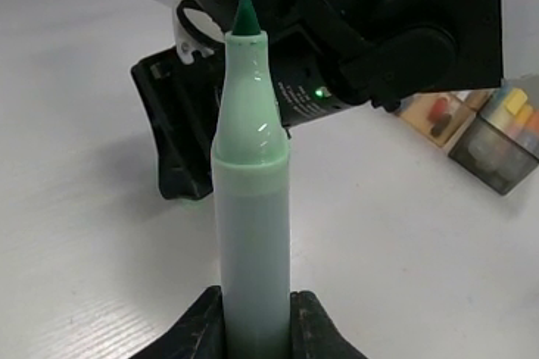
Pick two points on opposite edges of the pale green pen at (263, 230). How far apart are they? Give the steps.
Physical span ≈ 1.3 cm
Endpoints: (217, 230), (289, 230)
Apparent span = 289 - 217 = 72 px
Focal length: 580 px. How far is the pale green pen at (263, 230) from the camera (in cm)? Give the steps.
Distance from the camera = focal length * physical span / apparent span = 580 * 1.3 / 72 = 10.5 cm
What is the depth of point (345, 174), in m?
0.540
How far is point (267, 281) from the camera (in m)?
0.110
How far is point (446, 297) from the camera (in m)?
0.502
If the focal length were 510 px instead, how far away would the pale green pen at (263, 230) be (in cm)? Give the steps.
Distance from the camera = focal length * physical span / apparent span = 510 * 1.3 / 72 = 9.2 cm
